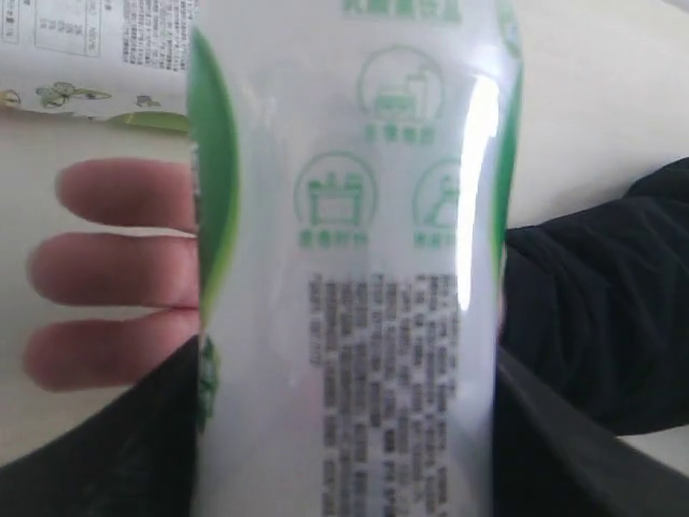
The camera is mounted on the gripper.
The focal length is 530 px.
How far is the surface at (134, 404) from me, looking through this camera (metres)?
0.085
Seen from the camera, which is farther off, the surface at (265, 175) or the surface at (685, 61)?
surface at (685, 61)
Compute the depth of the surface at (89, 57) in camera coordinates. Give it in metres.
0.186
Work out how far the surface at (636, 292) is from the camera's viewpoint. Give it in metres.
0.226
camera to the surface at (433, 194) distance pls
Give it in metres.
0.072
